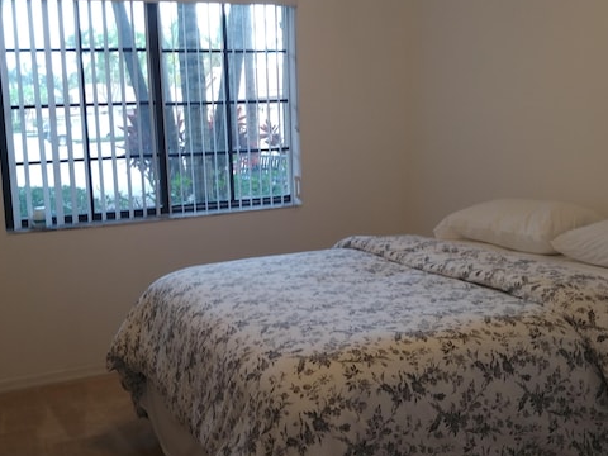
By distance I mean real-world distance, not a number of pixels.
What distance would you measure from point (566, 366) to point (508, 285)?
38 centimetres

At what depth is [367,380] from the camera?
1.70 metres

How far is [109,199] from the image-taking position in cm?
358

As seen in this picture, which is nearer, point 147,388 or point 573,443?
point 573,443

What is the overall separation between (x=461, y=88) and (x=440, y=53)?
0.89 feet

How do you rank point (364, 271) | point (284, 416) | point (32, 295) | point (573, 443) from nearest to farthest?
1. point (284, 416)
2. point (573, 443)
3. point (364, 271)
4. point (32, 295)

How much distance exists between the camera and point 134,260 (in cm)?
365

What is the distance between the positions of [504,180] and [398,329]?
195cm

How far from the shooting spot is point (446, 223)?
3.36 m

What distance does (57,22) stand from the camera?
10.9 feet

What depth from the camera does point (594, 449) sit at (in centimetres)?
199

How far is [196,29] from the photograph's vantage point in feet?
12.0

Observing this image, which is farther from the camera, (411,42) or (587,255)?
(411,42)

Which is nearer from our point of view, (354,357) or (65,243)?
(354,357)

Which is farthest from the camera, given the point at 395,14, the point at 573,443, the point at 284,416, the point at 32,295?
the point at 395,14

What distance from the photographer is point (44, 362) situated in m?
3.50

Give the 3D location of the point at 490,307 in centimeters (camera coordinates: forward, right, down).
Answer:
(210, 55, 24)

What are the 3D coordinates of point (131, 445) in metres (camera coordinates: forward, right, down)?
(2.83, -0.71, 0.89)

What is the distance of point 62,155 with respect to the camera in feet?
11.3

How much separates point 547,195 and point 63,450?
246 centimetres

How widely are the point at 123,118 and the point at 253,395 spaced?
7.28ft

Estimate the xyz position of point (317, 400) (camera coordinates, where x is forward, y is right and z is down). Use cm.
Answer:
(164, 3, 41)

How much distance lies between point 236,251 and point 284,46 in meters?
1.19
